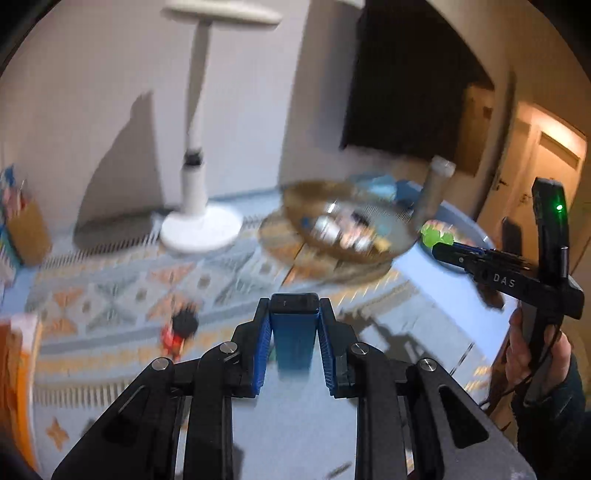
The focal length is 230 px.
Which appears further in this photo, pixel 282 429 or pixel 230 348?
pixel 282 429

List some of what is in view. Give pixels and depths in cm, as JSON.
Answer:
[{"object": "blue rectangular box", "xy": [294, 332], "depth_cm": 11.7}, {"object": "bowl", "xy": [296, 192], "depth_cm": 45.8}, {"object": "patterned mat", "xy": [122, 292], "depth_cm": 26.1}]

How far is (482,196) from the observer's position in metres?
1.35

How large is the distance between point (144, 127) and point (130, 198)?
154 millimetres

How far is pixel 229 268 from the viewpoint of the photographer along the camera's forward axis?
0.34 metres

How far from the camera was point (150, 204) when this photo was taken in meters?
0.42

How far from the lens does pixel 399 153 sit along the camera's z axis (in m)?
0.53

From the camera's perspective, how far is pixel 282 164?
1.703 feet

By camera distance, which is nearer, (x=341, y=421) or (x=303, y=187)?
(x=341, y=421)

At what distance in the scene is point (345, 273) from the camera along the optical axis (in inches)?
14.62

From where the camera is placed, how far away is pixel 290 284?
335 millimetres

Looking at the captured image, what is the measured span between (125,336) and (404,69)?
2.421 ft

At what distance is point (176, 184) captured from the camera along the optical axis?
427 mm

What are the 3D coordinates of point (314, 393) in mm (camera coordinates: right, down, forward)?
(23, 157, 205)

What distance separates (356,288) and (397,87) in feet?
1.54

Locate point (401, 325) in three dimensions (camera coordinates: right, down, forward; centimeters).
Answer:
(15.8, 11.6, 29.1)

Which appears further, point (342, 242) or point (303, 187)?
point (303, 187)

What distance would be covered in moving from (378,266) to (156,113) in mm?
512
